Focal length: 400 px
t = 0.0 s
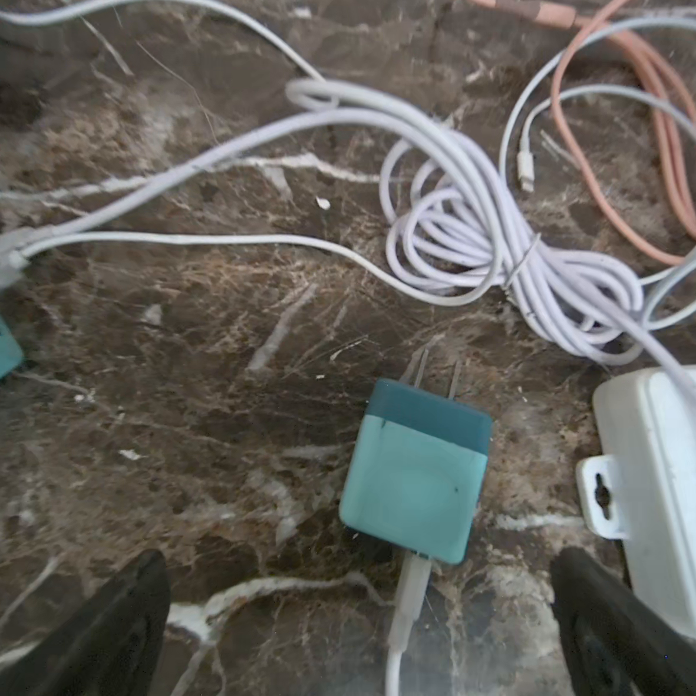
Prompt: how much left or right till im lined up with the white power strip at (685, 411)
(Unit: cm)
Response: 10.9 centimetres right

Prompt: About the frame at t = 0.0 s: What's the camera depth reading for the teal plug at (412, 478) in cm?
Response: 12.3 centimetres

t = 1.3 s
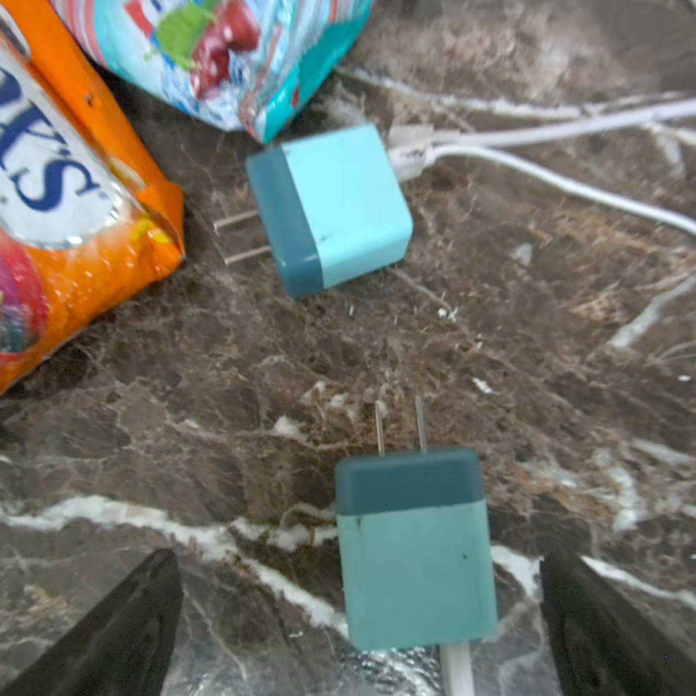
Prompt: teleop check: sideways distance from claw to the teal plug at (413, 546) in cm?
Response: 1.5 centimetres right

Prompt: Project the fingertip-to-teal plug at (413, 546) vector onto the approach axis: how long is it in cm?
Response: 0.9 centimetres

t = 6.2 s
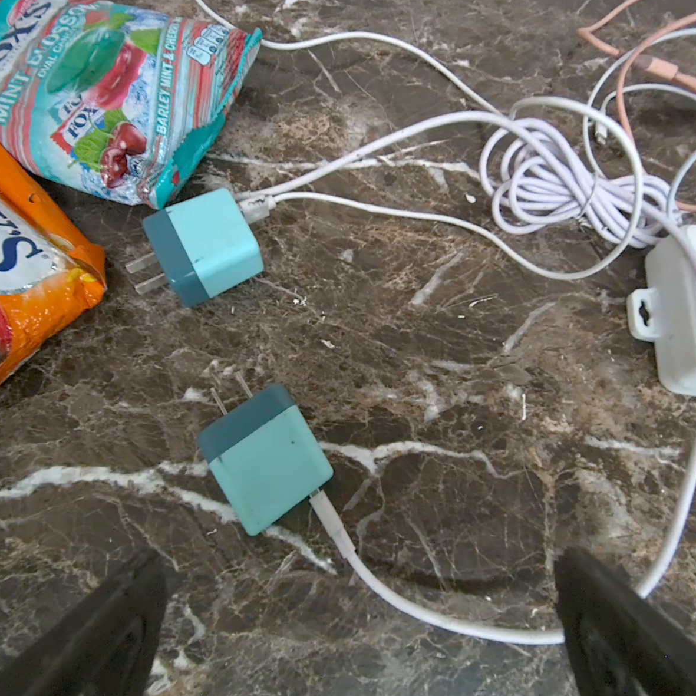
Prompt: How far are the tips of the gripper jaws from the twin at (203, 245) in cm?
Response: 15.2 centimetres

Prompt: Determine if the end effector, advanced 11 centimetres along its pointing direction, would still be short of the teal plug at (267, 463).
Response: No

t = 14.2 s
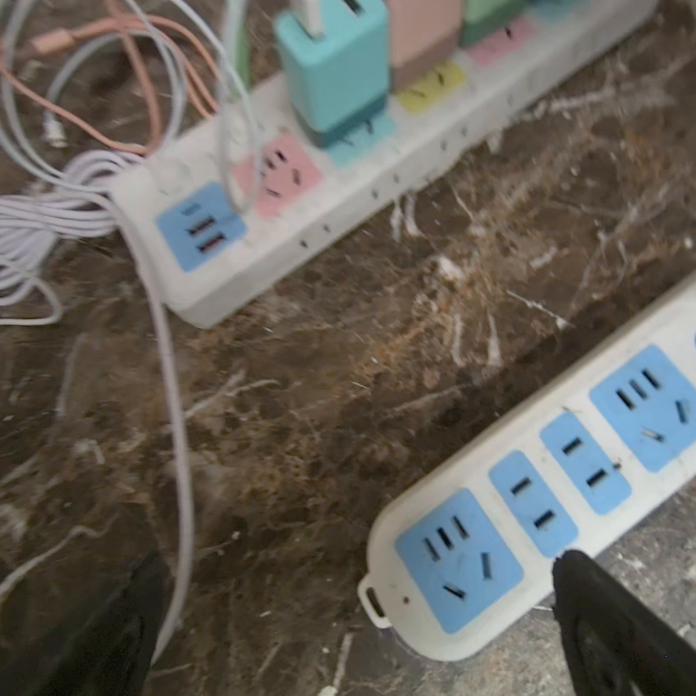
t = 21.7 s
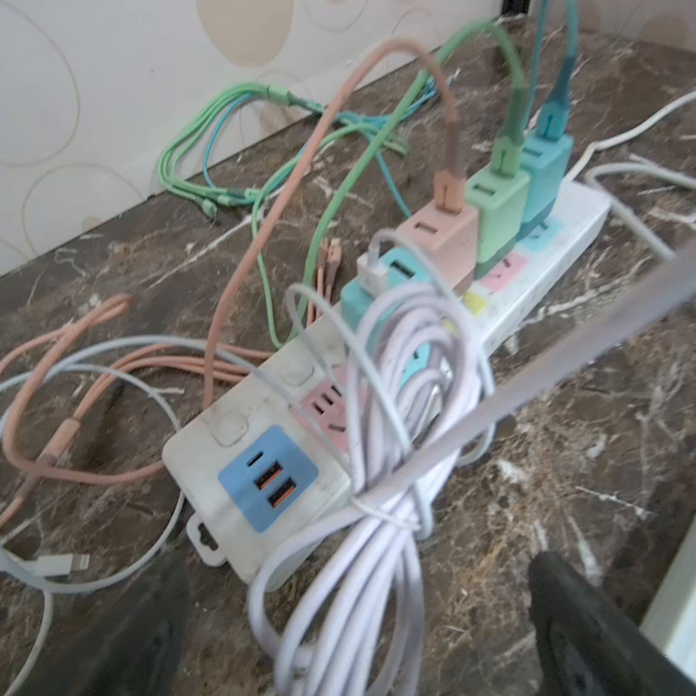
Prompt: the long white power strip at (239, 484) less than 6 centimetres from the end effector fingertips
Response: No

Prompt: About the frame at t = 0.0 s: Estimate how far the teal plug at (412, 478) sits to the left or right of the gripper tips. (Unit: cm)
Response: 1.8 centimetres right

